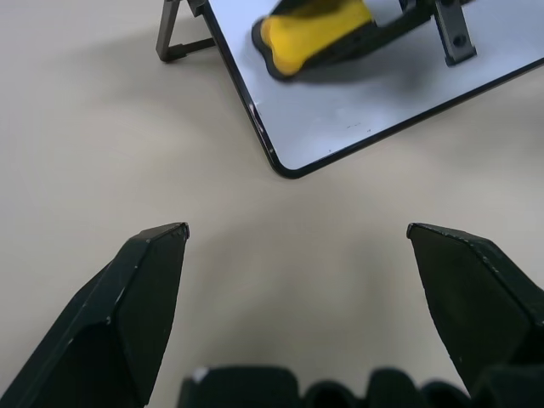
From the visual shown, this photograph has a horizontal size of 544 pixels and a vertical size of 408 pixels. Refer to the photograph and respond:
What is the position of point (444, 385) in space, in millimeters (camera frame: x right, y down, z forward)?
(29, 30, 55)

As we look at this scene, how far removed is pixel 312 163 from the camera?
0.191m

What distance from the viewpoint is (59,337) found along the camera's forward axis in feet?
0.184

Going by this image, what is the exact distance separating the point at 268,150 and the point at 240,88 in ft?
0.118

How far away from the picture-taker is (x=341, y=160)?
0.663 feet

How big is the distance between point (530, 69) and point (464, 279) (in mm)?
265

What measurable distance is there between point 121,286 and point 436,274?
2.96 inches

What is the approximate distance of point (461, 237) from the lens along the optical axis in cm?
7.8

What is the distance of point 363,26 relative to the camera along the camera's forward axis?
173mm

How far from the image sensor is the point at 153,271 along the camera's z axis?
0.073m

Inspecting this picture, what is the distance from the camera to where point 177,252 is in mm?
93

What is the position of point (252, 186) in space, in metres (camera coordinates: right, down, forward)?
(-0.011, -0.011, 0.188)

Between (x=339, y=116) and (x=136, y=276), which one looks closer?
(x=136, y=276)

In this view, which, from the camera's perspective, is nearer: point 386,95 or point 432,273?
point 432,273

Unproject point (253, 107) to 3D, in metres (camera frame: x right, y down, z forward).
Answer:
(-0.010, -0.053, 0.182)

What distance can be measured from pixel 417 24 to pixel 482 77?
0.326 feet

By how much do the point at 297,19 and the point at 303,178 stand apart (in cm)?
8.4

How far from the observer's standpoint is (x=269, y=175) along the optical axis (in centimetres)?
19.3

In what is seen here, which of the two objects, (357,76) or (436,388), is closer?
(436,388)

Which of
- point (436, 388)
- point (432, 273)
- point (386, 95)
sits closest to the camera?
point (436, 388)

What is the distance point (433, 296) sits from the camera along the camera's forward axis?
88mm

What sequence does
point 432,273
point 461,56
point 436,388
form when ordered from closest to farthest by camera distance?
point 436,388 → point 432,273 → point 461,56
